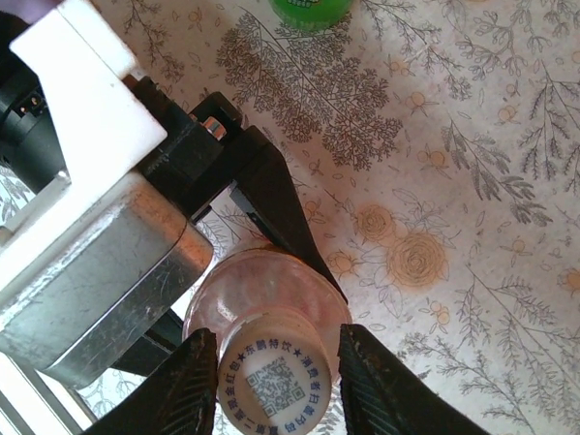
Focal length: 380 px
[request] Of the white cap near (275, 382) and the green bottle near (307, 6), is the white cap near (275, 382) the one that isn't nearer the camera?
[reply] no
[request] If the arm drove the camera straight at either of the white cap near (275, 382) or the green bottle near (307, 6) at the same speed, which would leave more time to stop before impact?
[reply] the green bottle
